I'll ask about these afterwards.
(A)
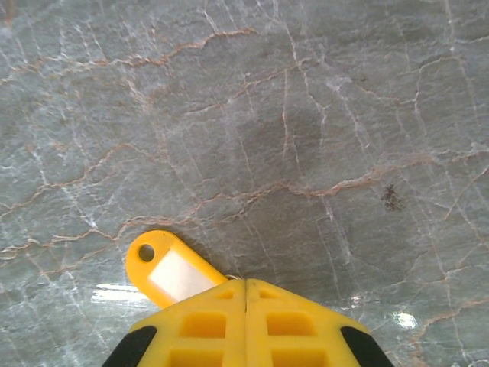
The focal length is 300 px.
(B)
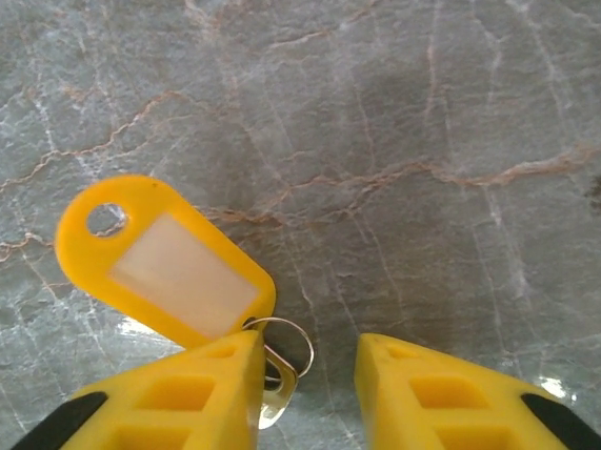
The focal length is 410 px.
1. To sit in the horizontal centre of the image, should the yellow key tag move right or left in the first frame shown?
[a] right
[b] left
a
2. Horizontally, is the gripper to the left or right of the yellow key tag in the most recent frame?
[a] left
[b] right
b
